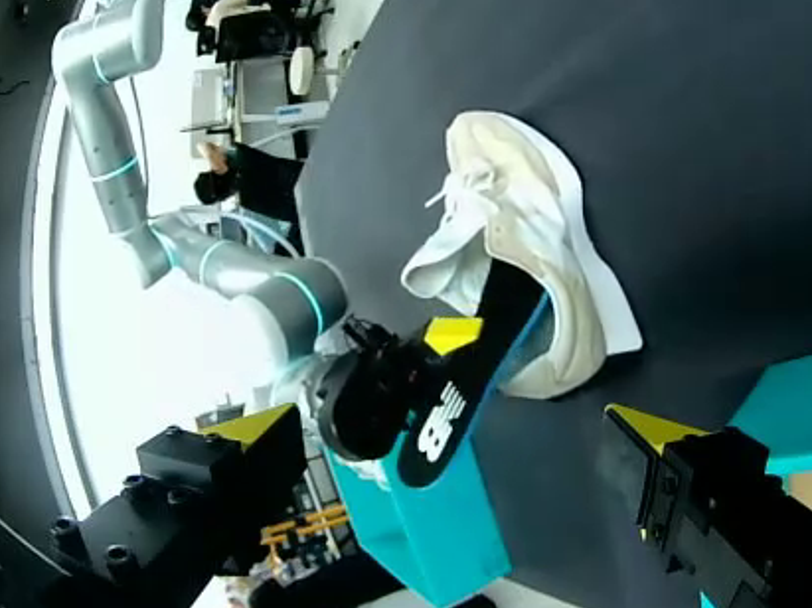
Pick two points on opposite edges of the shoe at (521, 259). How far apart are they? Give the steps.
Real span ≈ 20.1 cm
Endpoints: (445, 180), (611, 352)
Apparent span = √((611 − 445)² + (352 − 180)²) = 239 px
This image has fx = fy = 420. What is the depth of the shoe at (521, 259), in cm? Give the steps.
Depth = focal length × real span / apparent span = 420 × 20.1 / 239 = 35.3 cm
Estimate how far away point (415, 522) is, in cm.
47.9
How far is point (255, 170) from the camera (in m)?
2.167
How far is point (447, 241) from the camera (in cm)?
30.4
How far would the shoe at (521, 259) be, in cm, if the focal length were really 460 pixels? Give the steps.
Depth = focal length × real span / apparent span = 460 × 20.1 / 239 = 38.7 cm
